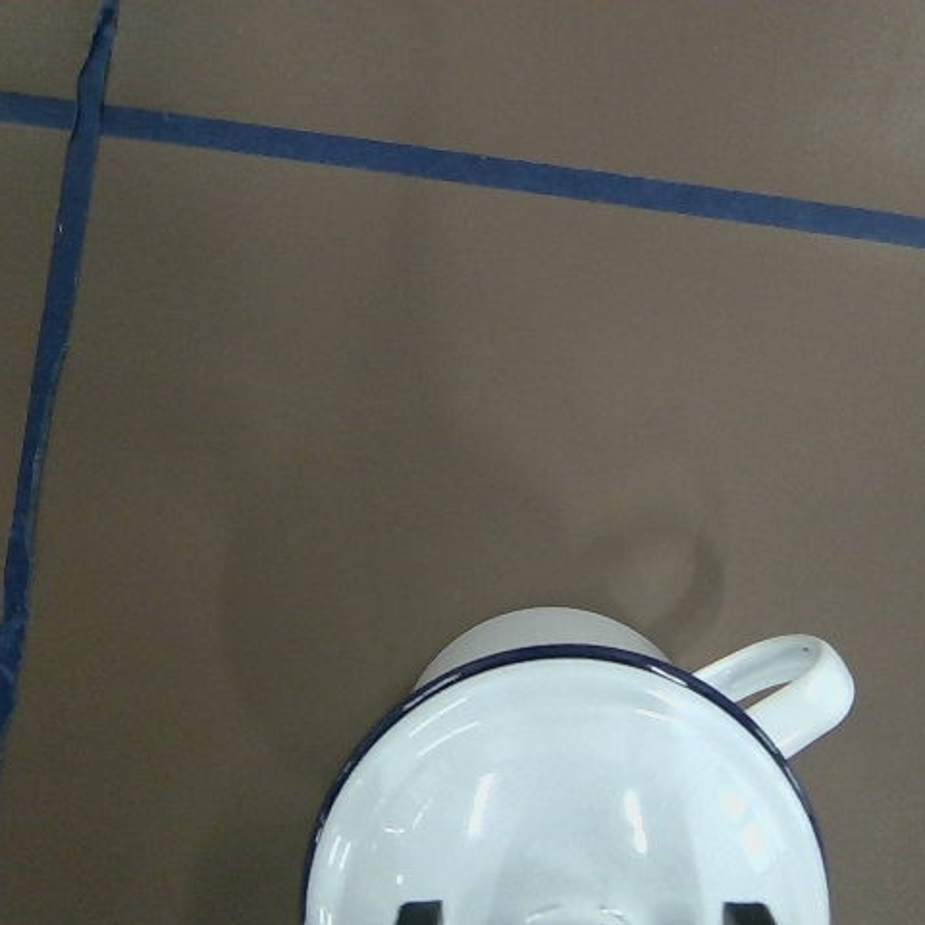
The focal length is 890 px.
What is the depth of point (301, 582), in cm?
28.7
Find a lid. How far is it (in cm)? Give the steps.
Position in the image: (552, 785)
Opposite edges: (338, 785), (791, 785)
Span in the image = 791 - 338 = 453 px
True span ~ 8.7 cm
Depth = focal length * true span / span in the image = 890 * 8.7 / 453 = 17.1 cm
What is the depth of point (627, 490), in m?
0.286
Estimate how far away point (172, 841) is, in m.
0.287
